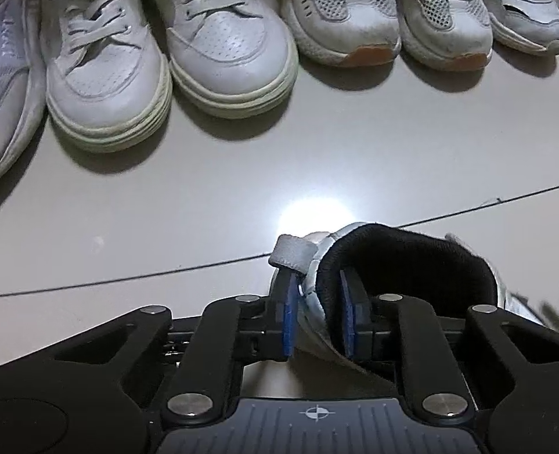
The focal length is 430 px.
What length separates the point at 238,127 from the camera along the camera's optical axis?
25.7 centimetres

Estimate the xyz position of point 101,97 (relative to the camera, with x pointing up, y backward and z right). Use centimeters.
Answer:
(6.9, -21.9, -10.0)

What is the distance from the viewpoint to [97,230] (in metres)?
0.232

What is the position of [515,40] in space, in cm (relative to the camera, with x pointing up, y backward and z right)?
(13.8, -27.2, 17.9)

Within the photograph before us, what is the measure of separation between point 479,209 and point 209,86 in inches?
6.96

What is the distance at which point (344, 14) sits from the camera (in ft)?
0.786

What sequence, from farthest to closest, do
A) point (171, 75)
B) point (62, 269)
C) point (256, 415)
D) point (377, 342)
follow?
point (171, 75) → point (62, 269) → point (377, 342) → point (256, 415)

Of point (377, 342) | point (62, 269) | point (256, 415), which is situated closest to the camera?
point (256, 415)

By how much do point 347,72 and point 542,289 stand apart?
191 millimetres

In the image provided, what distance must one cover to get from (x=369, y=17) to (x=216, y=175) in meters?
0.134

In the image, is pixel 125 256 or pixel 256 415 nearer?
pixel 256 415

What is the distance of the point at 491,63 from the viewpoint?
11.24 inches

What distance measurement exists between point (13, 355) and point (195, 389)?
0.197 m

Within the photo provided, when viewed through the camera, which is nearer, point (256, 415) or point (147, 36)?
point (256, 415)

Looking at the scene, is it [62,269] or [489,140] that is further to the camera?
[489,140]

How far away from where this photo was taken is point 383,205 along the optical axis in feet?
0.801

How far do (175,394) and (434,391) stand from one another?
0.141ft

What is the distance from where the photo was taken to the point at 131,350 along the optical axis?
81 mm

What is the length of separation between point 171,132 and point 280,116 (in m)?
0.067

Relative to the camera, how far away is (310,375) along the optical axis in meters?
0.211

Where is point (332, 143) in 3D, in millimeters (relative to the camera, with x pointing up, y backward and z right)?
(50, -256, 32)

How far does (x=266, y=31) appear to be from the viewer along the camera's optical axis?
0.239 meters

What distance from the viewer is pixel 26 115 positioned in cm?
23.2
